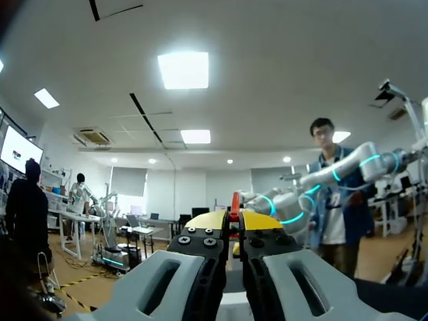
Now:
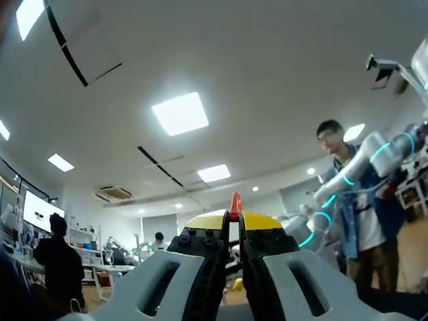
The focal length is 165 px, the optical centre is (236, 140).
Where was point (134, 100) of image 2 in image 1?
[142, 45]
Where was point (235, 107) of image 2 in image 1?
[238, 79]
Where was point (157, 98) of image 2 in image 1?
[166, 49]
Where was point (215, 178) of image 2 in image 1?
[196, 141]
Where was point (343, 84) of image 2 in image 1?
[344, 91]
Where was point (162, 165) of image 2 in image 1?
[148, 117]
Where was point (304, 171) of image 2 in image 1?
[280, 158]
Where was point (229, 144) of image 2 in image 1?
[220, 112]
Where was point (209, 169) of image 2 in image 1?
[192, 131]
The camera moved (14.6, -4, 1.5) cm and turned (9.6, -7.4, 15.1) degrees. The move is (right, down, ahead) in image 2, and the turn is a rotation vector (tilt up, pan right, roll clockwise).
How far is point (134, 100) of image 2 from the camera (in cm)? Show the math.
Match in image 1: (142, 45)
Lens distortion: too large to triangulate
Depth ~ 157.9 cm
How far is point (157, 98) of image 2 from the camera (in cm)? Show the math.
Match in image 1: (166, 49)
Lens distortion: too large to triangulate
Depth ~ 167.3 cm
